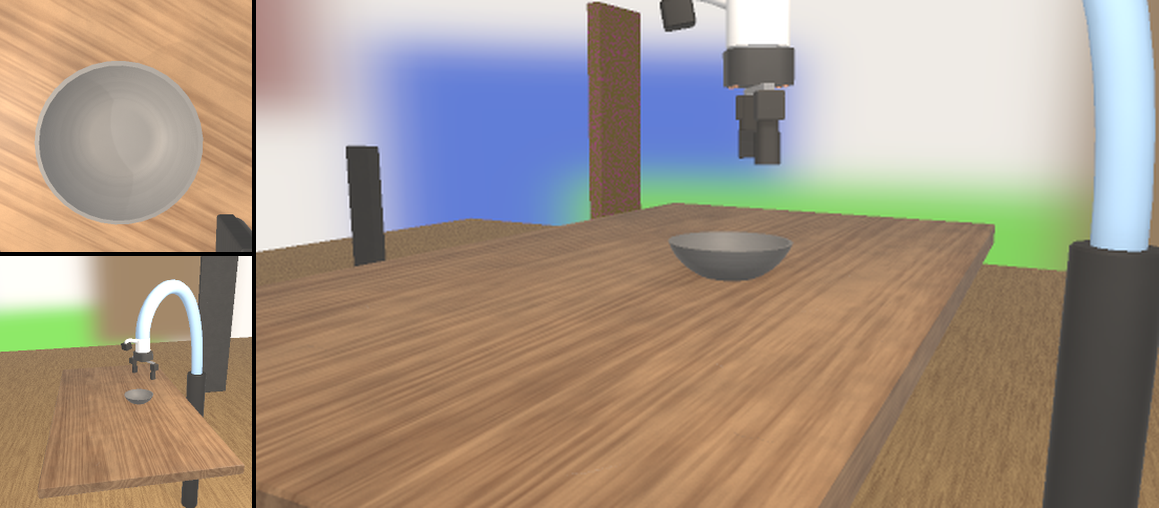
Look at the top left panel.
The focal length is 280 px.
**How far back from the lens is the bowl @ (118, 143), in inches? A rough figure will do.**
9 in

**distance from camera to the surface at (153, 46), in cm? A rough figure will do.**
21 cm

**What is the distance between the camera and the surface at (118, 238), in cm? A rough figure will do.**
24 cm

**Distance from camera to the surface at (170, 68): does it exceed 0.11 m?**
yes

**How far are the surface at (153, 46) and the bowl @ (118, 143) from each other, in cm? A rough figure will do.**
8 cm

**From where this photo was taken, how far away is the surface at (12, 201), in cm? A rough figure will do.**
23 cm

